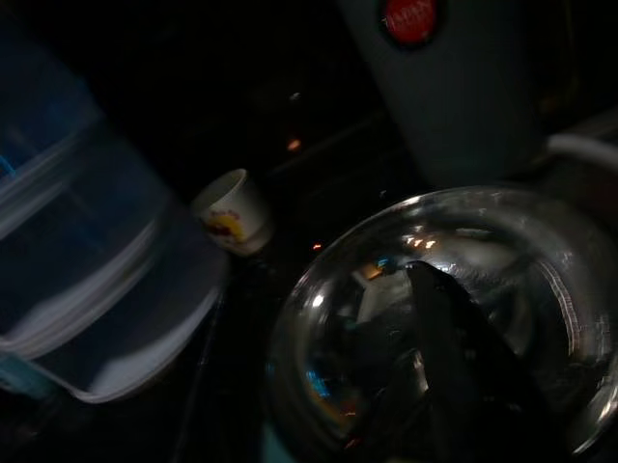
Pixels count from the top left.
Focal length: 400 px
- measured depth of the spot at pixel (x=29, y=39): 35.8 cm
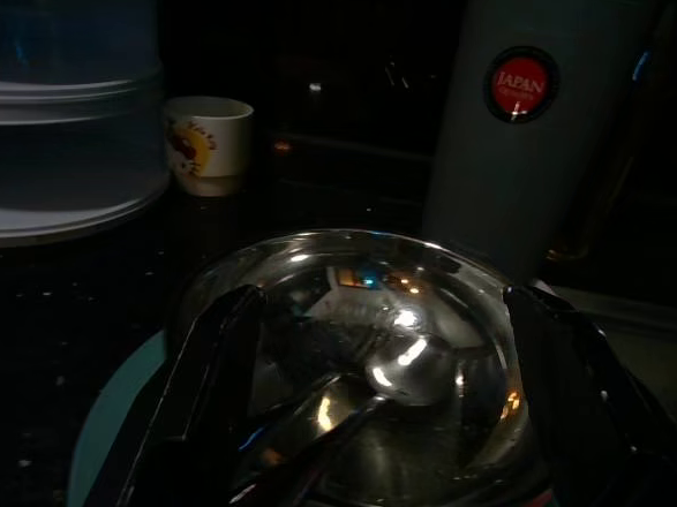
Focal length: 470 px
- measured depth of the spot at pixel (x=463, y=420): 18.2 cm
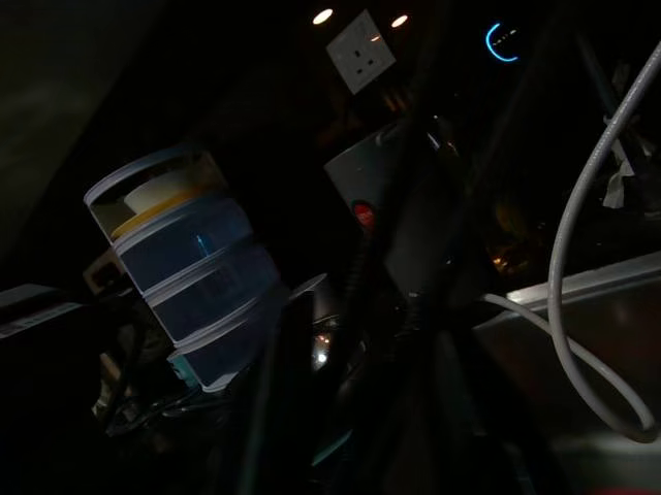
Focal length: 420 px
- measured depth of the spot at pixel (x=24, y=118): 71.9 cm
